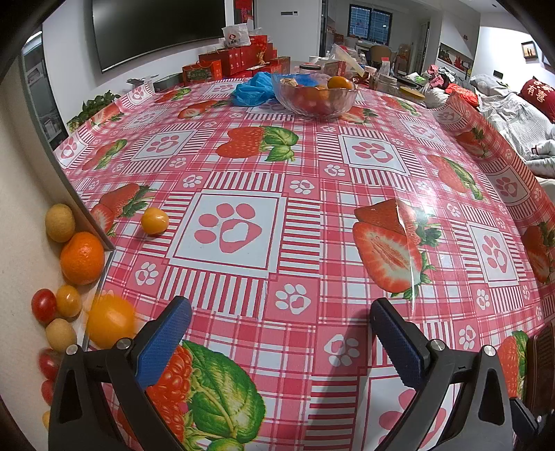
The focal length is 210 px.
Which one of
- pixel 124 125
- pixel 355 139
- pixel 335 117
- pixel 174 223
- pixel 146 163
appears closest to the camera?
pixel 174 223

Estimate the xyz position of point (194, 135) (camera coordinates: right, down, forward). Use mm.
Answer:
(-108, -130, 236)

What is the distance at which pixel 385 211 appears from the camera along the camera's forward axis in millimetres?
158

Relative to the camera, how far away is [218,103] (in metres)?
0.313

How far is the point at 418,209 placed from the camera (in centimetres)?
16.1

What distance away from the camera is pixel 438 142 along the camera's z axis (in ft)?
0.842

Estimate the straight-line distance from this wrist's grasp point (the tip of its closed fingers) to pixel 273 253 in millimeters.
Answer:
25

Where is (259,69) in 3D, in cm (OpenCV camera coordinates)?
(-23.1, -192.0, 189.7)

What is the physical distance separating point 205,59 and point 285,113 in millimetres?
2003

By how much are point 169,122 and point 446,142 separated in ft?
1.541

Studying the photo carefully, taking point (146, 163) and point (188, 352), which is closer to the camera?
point (188, 352)

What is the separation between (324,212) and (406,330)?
104 mm

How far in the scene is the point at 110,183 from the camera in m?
0.188

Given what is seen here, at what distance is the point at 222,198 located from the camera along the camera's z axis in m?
0.165

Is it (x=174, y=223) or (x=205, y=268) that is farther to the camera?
(x=174, y=223)

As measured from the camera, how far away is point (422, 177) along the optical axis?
191mm

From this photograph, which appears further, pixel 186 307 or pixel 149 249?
pixel 149 249

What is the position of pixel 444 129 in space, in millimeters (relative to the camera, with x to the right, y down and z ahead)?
(337, -219, 297)

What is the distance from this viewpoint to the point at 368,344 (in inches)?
3.95

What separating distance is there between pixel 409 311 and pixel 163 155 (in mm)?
276

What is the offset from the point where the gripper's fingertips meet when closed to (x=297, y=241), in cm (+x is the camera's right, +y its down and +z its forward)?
(1.2, -3.2, 1.1)

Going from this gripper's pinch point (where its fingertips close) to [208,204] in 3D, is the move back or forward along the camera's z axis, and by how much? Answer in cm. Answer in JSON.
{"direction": "forward", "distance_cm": 3.1}

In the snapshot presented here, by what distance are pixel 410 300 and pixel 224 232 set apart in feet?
0.435

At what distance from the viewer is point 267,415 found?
79 mm

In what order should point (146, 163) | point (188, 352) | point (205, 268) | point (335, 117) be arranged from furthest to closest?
1. point (335, 117)
2. point (146, 163)
3. point (205, 268)
4. point (188, 352)

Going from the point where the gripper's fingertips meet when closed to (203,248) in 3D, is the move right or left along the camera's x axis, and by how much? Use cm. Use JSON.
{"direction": "left", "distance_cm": 5.1}

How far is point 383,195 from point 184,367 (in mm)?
195
